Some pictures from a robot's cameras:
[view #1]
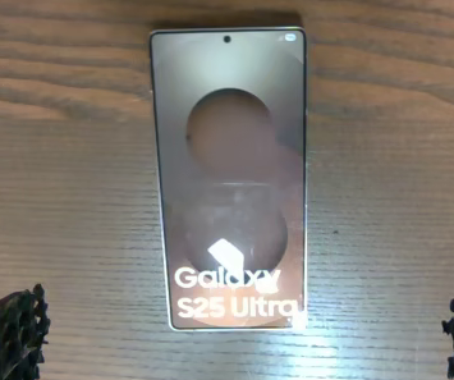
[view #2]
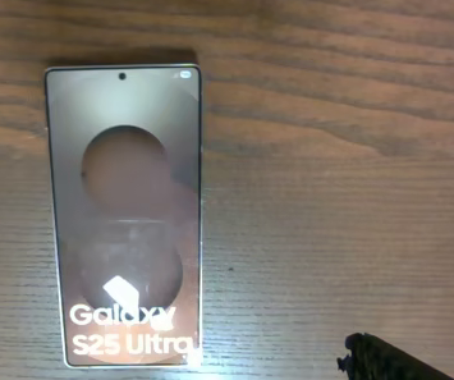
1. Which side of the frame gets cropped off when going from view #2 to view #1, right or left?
Right
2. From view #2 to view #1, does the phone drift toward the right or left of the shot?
Right
